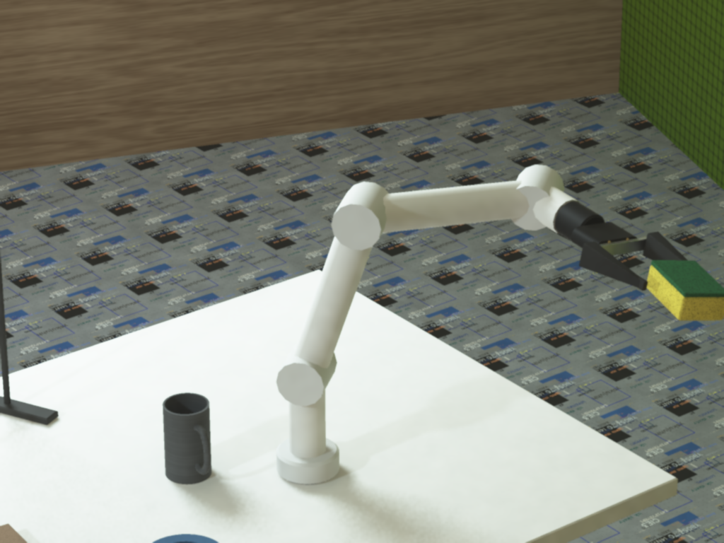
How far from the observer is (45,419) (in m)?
3.913

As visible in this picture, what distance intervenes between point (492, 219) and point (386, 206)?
0.176 m

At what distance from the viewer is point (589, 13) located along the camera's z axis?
24.274 ft

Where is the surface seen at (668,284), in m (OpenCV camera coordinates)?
(0.402, 0.017, 3.489)

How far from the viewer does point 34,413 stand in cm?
392.5

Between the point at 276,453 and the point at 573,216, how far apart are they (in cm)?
54.7

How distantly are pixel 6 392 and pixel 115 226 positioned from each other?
2818 mm

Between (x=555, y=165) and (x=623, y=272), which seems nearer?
(x=623, y=272)

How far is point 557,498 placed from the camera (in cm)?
373.1

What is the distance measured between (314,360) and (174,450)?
24.2 centimetres

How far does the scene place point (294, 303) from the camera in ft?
14.020

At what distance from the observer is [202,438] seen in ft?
12.167

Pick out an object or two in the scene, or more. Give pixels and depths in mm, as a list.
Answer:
- sponge (686, 290): 3459 mm

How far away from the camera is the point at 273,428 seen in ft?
12.823

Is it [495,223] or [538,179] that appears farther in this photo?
[495,223]

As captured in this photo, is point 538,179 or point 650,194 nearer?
point 538,179

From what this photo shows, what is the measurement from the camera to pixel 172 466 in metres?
3.762

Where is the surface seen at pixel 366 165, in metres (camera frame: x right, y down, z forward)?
(0.012, -0.282, 7.081)
